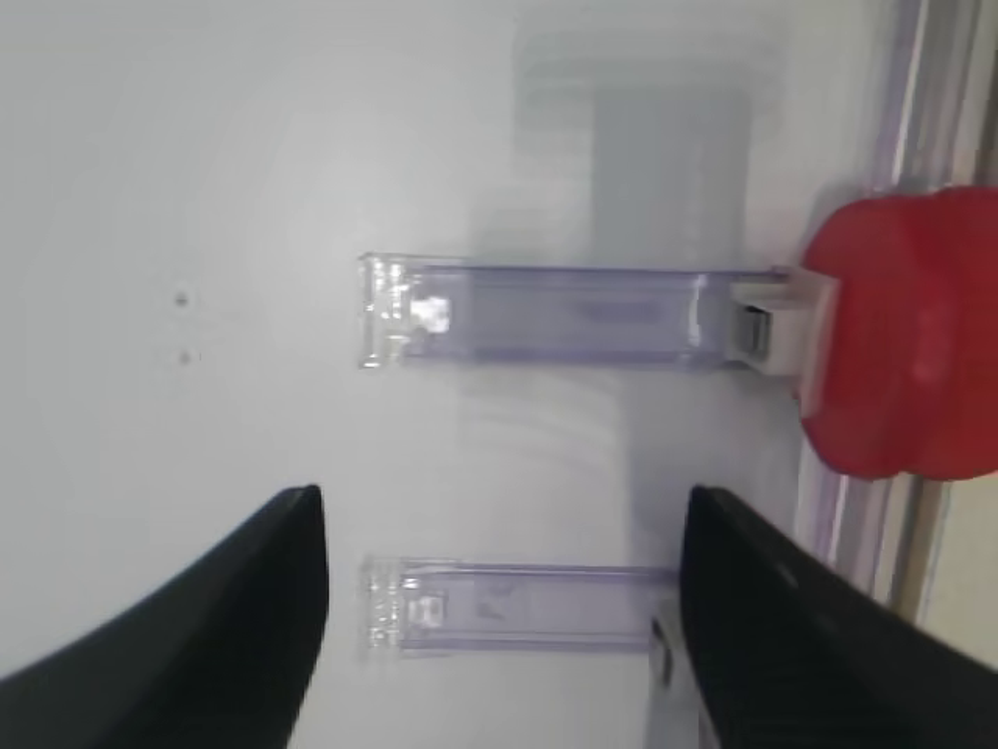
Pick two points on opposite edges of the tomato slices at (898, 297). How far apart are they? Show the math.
Real size ≈ 7.2 cm
Endpoints: (898, 195), (898, 473)
Apparent size = 473 − 195 = 278 px
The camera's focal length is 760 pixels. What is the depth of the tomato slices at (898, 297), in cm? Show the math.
Distance from the camera = focal length × real size / apparent size = 760 × 7.2 / 278 = 19.7 cm
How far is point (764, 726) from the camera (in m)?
0.089
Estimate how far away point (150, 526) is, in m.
0.283
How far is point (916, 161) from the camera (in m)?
0.254
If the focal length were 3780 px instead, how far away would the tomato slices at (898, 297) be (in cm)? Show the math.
Distance from the camera = focal length × real size / apparent size = 3780 × 7.2 / 278 = 97.9 cm
